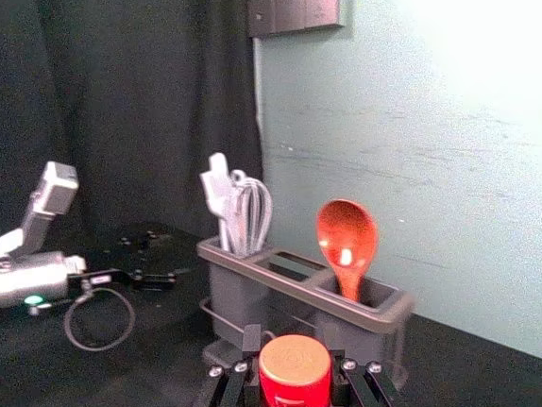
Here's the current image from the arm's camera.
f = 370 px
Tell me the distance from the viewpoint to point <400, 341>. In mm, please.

Depth: 314 millimeters.

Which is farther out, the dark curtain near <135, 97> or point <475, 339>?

My answer is the dark curtain near <135, 97>.

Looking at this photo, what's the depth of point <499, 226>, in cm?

I'd estimate 73.8 centimeters.

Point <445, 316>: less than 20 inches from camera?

No.

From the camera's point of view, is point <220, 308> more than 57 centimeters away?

No.

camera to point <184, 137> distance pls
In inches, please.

Point <184, 137> sits about 37.8 inches away.

